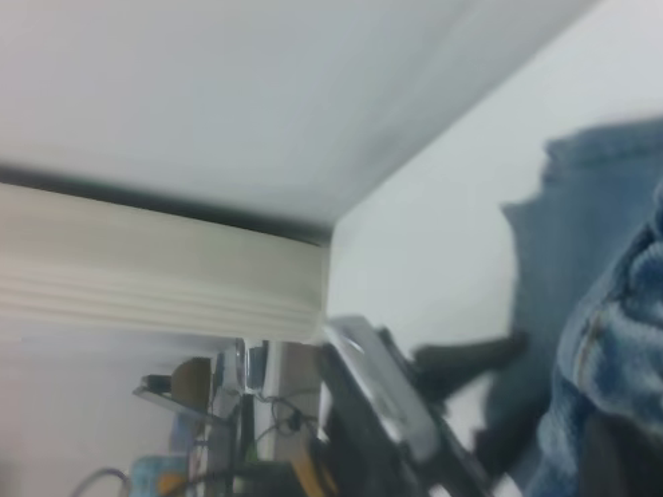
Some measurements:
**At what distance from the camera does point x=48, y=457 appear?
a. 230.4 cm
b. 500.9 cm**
a. 230.4 cm

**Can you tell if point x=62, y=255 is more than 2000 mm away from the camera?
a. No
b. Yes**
a. No

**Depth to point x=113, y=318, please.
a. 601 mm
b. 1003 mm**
b. 1003 mm

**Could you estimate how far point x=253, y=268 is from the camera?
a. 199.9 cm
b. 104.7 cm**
b. 104.7 cm

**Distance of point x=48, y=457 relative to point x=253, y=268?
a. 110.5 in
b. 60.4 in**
b. 60.4 in

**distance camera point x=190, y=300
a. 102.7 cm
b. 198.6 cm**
a. 102.7 cm

